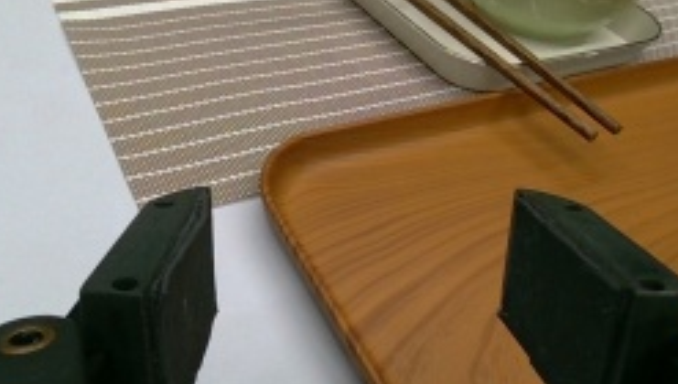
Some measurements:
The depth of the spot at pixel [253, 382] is 0.165 m.
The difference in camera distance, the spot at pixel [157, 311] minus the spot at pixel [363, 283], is -0.117 m.
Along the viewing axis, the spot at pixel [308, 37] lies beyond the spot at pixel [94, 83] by 0.057 m.
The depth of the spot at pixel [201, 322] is 0.095 m.
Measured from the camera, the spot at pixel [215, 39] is 0.304 m away.
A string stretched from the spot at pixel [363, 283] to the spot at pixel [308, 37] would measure 0.170 m.
